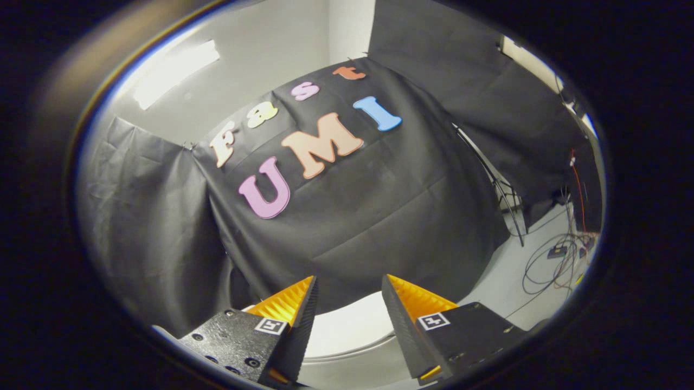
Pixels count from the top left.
What distance is the black cloth wall at (352,216) from the camera at, in m? -> 0.667 metres.
How much distance separates the camera from pixel (469,133), in m? -> 0.780 metres.
Is pixel (370,241) nearer to the point the photo was taken from than pixel (386,104)? Reply YES or NO. -> YES.
From where the camera sits, does pixel (376,101) lie nearer than pixel (227,251)? Reply YES or NO. -> NO.
Can you tell how far pixel (297,161) is from the camera, in m? -> 0.733 metres.
